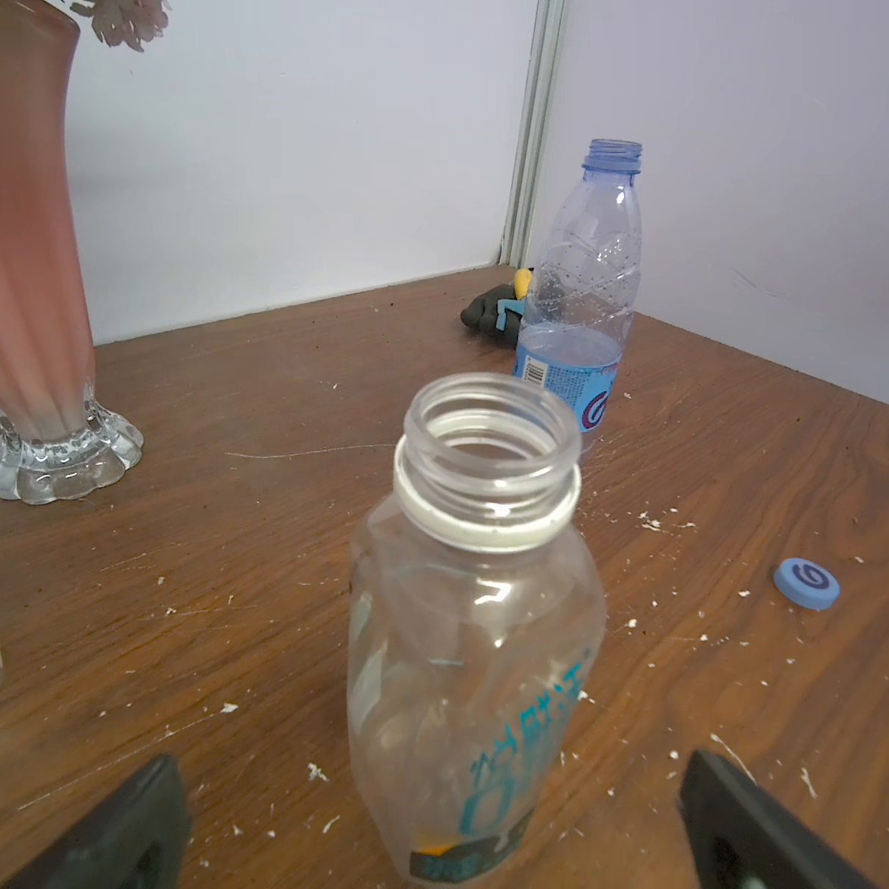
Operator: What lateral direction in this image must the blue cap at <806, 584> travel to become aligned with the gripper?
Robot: left
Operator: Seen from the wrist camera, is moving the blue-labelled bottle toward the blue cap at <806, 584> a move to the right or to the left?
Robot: right
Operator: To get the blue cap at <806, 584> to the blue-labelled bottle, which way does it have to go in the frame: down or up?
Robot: up
